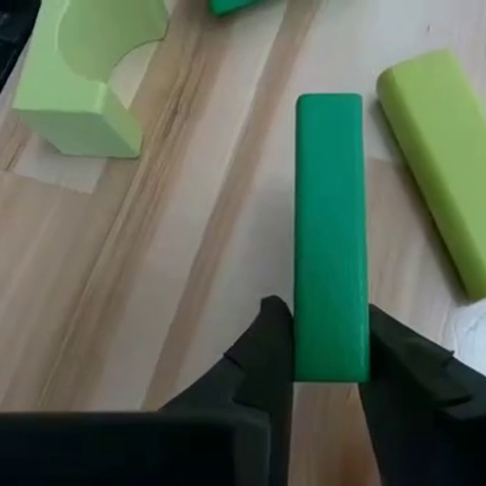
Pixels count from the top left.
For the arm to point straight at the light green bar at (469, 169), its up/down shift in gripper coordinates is 3.2 cm up.
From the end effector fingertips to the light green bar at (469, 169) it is 6.0 cm.
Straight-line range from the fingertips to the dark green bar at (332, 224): 3.1 cm.
